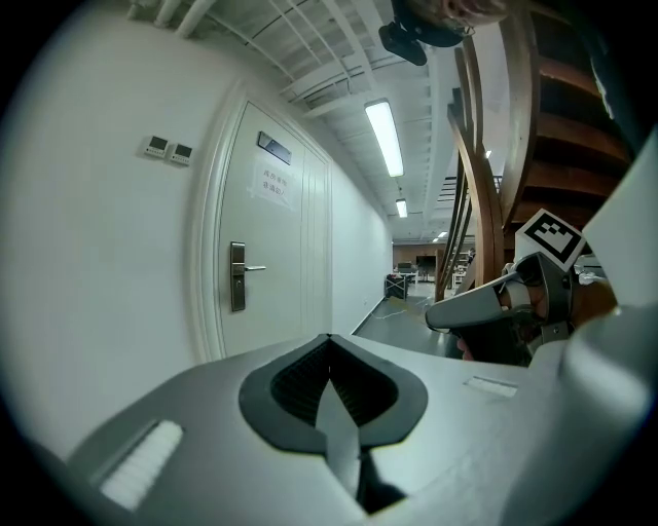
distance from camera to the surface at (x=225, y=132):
537 mm
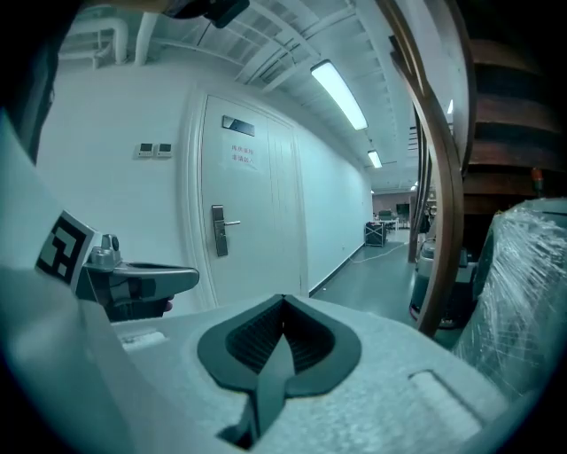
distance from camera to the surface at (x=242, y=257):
914 mm
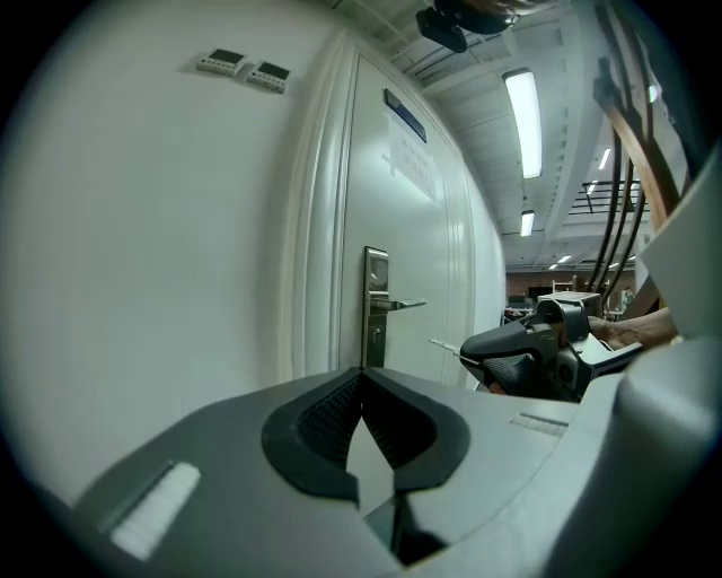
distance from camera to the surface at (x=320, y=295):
284 mm
